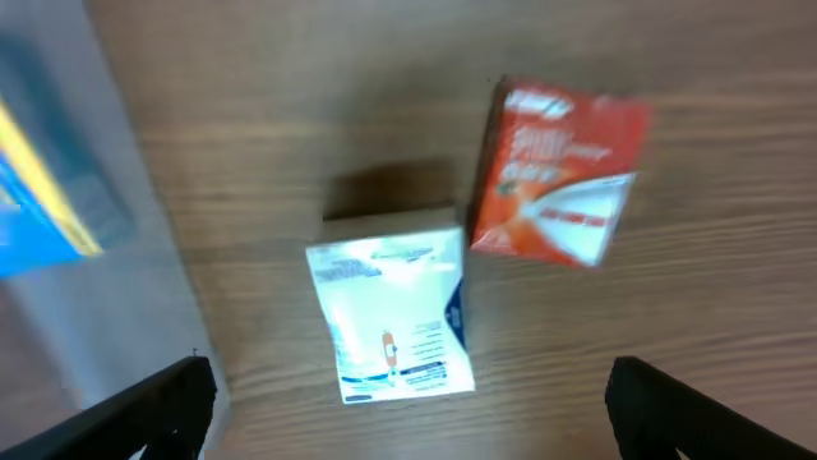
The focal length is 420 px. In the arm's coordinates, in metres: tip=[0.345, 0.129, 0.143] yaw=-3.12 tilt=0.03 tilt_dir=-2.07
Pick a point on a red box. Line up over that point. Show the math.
Red box: pixel (566, 134)
Spot straight below the gripper: (402, 184)
Error right in the picture ≈ 0.078 m
Error up in the picture ≈ 0.033 m
Picture right, in the arm's axes = (cos(yaw), sin(yaw)) = (cos(-3.12), sin(-3.12)) = (-1.000, -0.022)
Picture up, in the arm's axes = (-sin(yaw), cos(yaw)) = (0.022, -1.000)
Move = error right × picture right + error up × picture up = 0.078 × (-1.000, -0.022) + 0.033 × (0.022, -1.000) = (-0.077, -0.035) m
Target = tip + move = (0.345, 0.129) + (-0.077, -0.035) = (0.268, 0.094) m
Distance to move = √((-0.077)² + (-0.035)²) = 0.085 m
Lined up already (within 0.02 m)? 0.085 ≥ 0.02, so no
